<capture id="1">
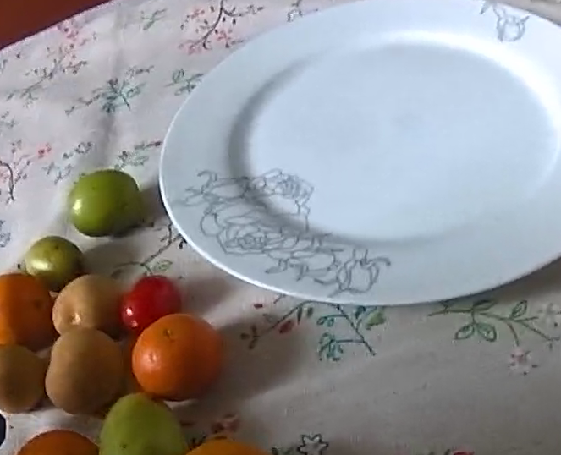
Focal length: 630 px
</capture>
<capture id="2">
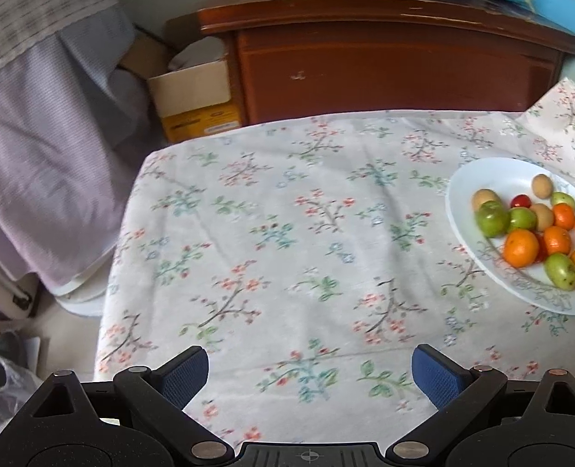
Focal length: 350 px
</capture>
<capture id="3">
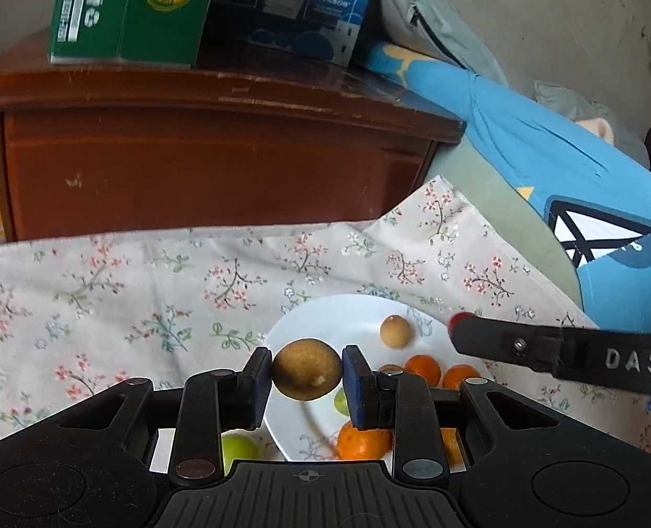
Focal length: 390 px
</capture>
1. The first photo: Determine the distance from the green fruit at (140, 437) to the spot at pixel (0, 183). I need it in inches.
Around 8.8 inches.
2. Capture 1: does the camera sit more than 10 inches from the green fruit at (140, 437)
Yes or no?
No.
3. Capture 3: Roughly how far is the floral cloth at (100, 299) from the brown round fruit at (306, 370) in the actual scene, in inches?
Around 8.5 inches.
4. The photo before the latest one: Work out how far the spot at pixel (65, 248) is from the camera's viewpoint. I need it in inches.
Around 19.6 inches.
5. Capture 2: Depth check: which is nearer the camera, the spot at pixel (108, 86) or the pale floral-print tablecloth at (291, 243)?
The pale floral-print tablecloth at (291, 243).
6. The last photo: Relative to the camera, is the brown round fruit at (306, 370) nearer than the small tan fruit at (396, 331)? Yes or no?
Yes.
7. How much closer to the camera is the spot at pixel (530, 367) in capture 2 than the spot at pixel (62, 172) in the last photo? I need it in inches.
2.5 inches.
